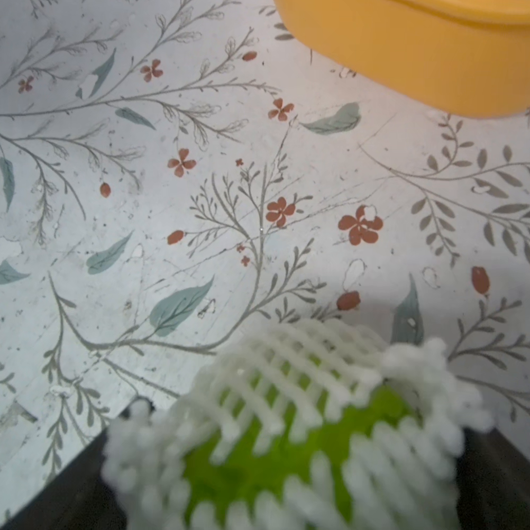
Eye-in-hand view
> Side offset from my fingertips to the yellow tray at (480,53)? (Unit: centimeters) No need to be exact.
Right by 5 centimeters.
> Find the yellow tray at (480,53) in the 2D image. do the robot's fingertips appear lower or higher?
Lower.
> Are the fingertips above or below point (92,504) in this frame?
Above.
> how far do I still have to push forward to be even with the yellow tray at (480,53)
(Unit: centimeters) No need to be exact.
About 6 centimeters.
